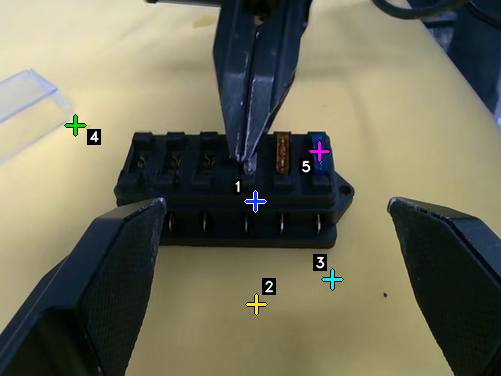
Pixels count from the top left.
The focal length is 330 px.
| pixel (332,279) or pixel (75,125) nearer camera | pixel (332,279) |
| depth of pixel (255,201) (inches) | 5.0 |
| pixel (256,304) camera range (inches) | 5.1 |
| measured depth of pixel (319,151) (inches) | 5.2 |
